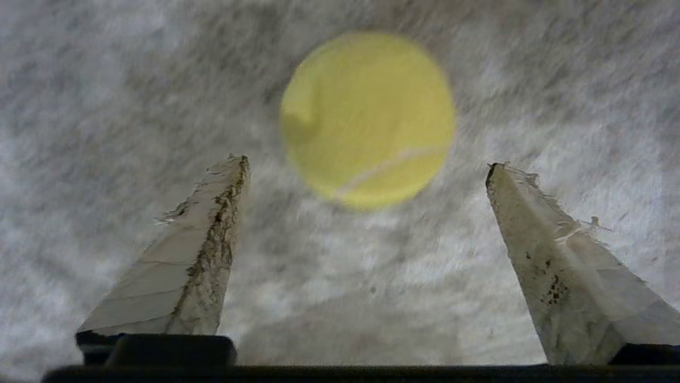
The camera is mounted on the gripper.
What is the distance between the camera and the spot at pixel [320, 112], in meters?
Approx. 0.109 meters

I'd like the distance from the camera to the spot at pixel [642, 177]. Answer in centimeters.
Approx. 20.9 centimeters

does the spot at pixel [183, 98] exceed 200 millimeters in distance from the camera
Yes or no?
No

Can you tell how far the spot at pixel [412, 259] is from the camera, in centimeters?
Approx. 24.8 centimeters

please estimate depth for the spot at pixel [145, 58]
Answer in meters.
Approx. 0.141 meters

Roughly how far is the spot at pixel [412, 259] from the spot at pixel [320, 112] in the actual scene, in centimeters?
Approx. 16.8 centimeters

